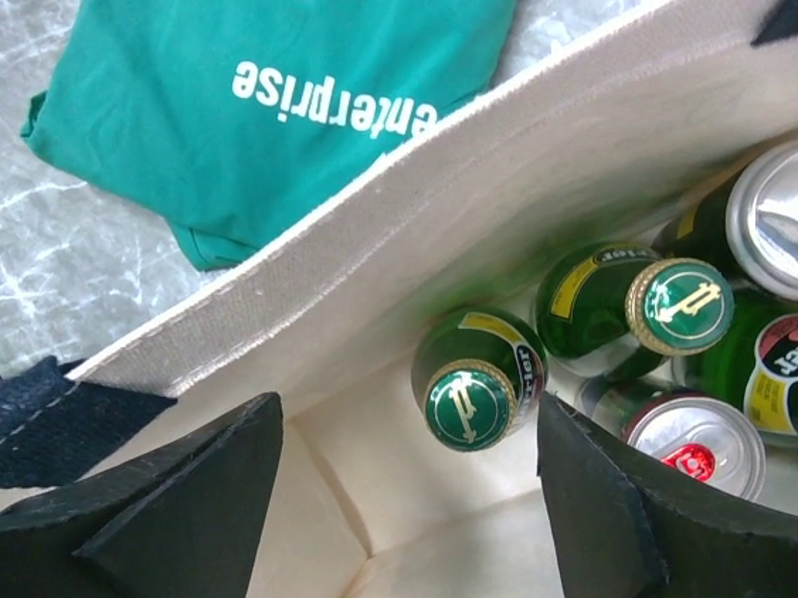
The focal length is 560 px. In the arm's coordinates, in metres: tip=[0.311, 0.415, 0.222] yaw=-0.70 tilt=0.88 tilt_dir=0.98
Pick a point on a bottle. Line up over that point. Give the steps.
Bottle: at (479, 367)
Spot straight below the gripper: (417, 397)
Gap right in the picture ~ 0.019 m
Gap up in the picture ~ 0.009 m
Picture right, in the arm's axes = (cos(yaw), sin(yaw)) = (cos(-0.70), sin(-0.70)) = (0.765, -0.644)
Picture up, in the arm's axes = (-sin(yaw), cos(yaw)) = (0.644, 0.765)
Move = gap right * picture right + gap up * picture up = 0.019 * (0.765, -0.644) + 0.009 * (0.644, 0.765) = (0.020, -0.005) m
New position = tip + move = (0.311, 0.415) + (0.020, -0.005) = (0.331, 0.410) m
Distance to move = sqrt(0.020**2 + (-0.005)**2) = 0.021 m
Lined up to begin with (within 0.02 m)? 0.021 >= 0.02, so no
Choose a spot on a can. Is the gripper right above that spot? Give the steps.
Can: at (781, 227)
Spot straight below the gripper: (417, 397)
Gap right in the picture ~ 0.120 m
Gap up in the picture ~ 0.056 m
Picture right, in the arm's axes = (cos(yaw), sin(yaw)) = (cos(-0.70), sin(-0.70)) = (0.765, -0.644)
Picture up, in the arm's axes = (-sin(yaw), cos(yaw)) = (0.644, 0.765)
Move = gap right * picture right + gap up * picture up = 0.120 * (0.765, -0.644) + 0.056 * (0.644, 0.765) = (0.128, -0.034) m
New position = tip + move = (0.311, 0.415) + (0.128, -0.034) = (0.439, 0.381) m
Distance to move = sqrt(0.128**2 + (-0.034)**2) = 0.132 m
Lined up (within 0.02 m)? 0.132 >= 0.02, so no
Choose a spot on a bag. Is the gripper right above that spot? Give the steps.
Bag: at (407, 560)
Spot straight below the gripper: (417, 397)
Gap right in the picture ~ -0.031 m
Gap up in the picture ~ -0.114 m
Picture right, in the arm's axes = (cos(yaw), sin(yaw)) = (cos(-0.70), sin(-0.70)) = (0.765, -0.644)
Picture up, in the arm's axes = (-sin(yaw), cos(yaw)) = (0.644, 0.765)
Move = gap right * picture right + gap up * picture up = -0.031 * (0.765, -0.644) + (-0.114) * (0.644, 0.765) = (-0.097, -0.067) m
New position = tip + move = (0.311, 0.415) + (-0.097, -0.067) = (0.214, 0.348) m
Distance to move = sqrt((-0.097)**2 + (-0.067)**2) = 0.118 m
Lined up (within 0.02 m)? 0.118 >= 0.02, so no
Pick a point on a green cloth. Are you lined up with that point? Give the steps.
Green cloth: at (227, 116)
Spot straight below the gripper: (417, 397)
Gap right in the picture ~ -0.132 m
Gap up in the picture ~ 0.144 m
Picture right, in the arm's axes = (cos(yaw), sin(yaw)) = (cos(-0.70), sin(-0.70)) = (0.765, -0.644)
Picture up, in the arm's axes = (-sin(yaw), cos(yaw)) = (0.644, 0.765)
Move = gap right * picture right + gap up * picture up = -0.132 * (0.765, -0.644) + 0.144 * (0.644, 0.765) = (-0.008, 0.195) m
New position = tip + move = (0.311, 0.415) + (-0.008, 0.195) = (0.303, 0.610) m
Distance to move = sqrt((-0.008)**2 + 0.195**2) = 0.195 m
Lined up (within 0.02 m)? 0.195 >= 0.02, so no
